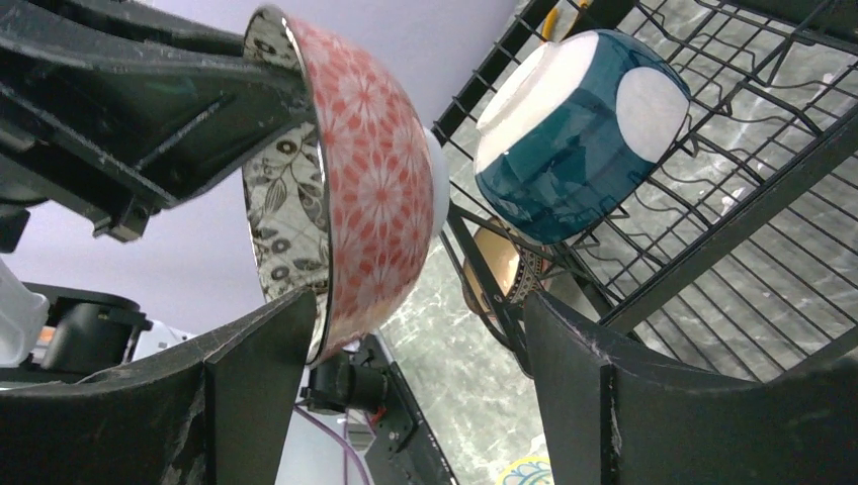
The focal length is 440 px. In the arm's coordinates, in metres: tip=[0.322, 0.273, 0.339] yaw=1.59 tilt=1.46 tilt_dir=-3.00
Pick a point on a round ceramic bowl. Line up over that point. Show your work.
Round ceramic bowl: pixel (347, 189)
Going straight down, the gripper lands at: (740, 411)
Offset right in the image ≈ 0.029 m (as if seen from straight overhead; perspective puts the point's pixel left of the landing spot)
Offset up in the image ≈ 0.003 m
Image right, in the arm's axes = (cos(yaw), sin(yaw)) = (cos(1.59), sin(1.59)) = (-0.019, 1.000)
Image up, in the arm's axes = (-sin(yaw), cos(yaw)) = (-1.000, -0.019)
Move = offset right × image right + offset up × image up = 0.029 × (-0.019, 1.000) + 0.003 × (-1.000, -0.019) = (-0.004, 0.029) m
Goal = tip + move = (0.322, 0.273) + (-0.004, 0.029) = (0.318, 0.302) m
Distance to move = √((-0.004)² + 0.029²) = 0.029 m
Already lined up (within 0.02 m)? 0.029 ≥ 0.02, so no
